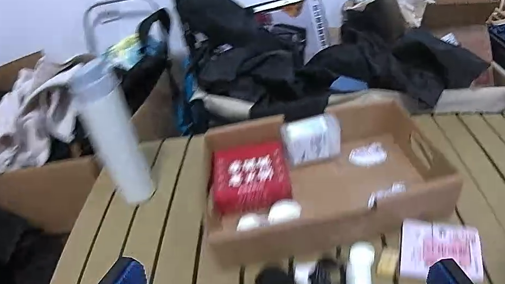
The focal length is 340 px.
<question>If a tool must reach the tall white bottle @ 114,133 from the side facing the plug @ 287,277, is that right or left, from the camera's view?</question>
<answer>Right</answer>
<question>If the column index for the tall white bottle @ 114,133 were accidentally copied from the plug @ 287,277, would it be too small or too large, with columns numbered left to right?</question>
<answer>Too large</answer>
